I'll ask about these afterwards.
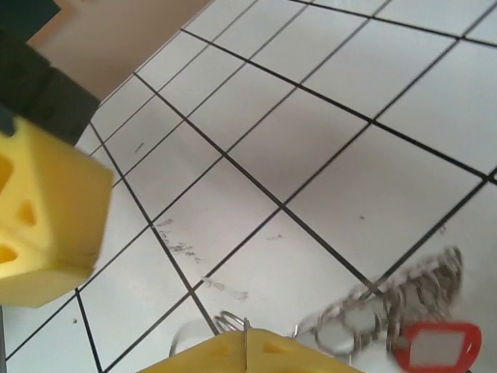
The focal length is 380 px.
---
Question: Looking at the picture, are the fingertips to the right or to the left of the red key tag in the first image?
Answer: left

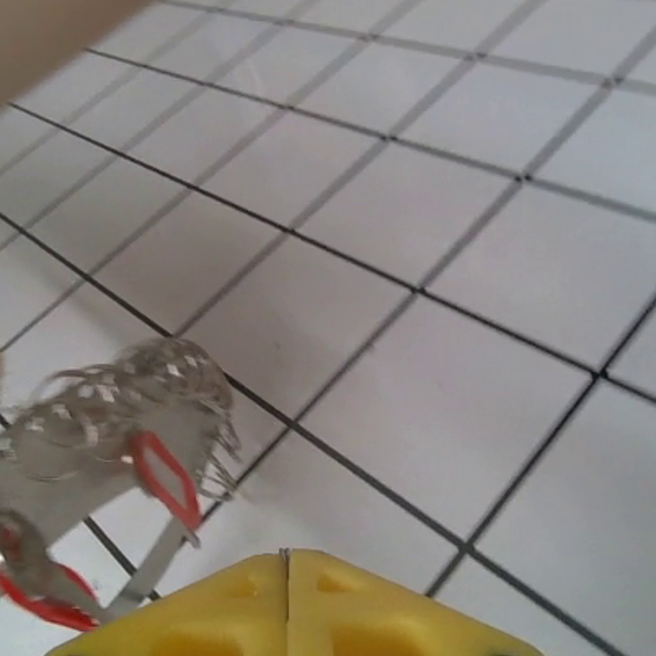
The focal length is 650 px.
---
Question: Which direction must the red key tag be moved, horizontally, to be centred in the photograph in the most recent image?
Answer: right

